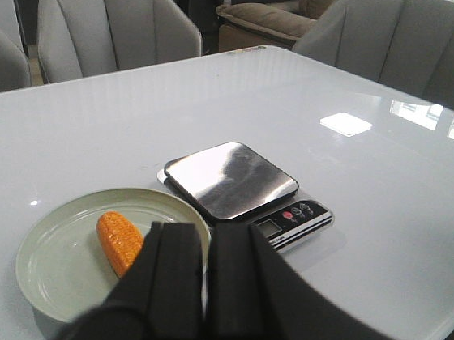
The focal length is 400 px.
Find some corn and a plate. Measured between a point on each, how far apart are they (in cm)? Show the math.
Corn: at (120, 236), depth ~ 40.5 cm
Plate: at (66, 276), depth ~ 40.2 cm
Gap in the image plane ~ 6.6 cm
Depth gap = 40.5 - 40.2 = 0.3 cm
Straight-line distance = sqrt(gap in the image plane**2 + depth gap**2) = sqrt(6.6**2 + 0.3**2) = 6.6 cm
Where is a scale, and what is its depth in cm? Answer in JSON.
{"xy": [226, 180], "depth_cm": 50.7}
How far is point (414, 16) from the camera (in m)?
1.04
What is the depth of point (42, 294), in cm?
37.9
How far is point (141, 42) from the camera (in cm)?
123.1
